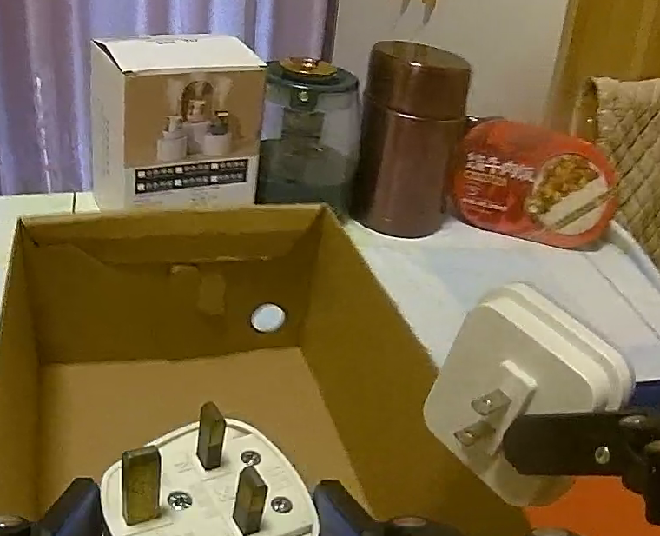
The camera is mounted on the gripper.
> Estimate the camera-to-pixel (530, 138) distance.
727mm
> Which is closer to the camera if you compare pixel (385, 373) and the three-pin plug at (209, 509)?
The three-pin plug at (209, 509)
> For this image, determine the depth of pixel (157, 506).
132mm
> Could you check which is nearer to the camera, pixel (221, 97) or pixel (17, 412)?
Pixel (17, 412)
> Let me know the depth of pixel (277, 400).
470mm
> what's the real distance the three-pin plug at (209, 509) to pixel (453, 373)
109mm
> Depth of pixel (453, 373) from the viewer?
218mm
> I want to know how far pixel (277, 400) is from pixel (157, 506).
340mm
